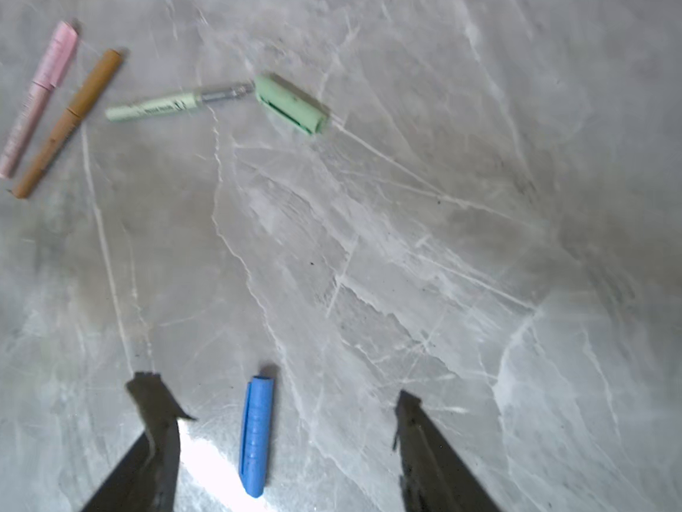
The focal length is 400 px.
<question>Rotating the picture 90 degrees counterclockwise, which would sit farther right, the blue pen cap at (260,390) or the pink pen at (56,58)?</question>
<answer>the blue pen cap</answer>
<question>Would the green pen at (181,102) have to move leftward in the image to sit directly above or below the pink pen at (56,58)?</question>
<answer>yes</answer>
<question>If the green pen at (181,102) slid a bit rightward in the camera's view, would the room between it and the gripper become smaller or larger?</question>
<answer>smaller</answer>
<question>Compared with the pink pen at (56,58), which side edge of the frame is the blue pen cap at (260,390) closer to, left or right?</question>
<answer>right</answer>
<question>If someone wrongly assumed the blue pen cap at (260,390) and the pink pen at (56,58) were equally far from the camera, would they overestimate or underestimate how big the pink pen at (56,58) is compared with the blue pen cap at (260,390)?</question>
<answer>underestimate</answer>
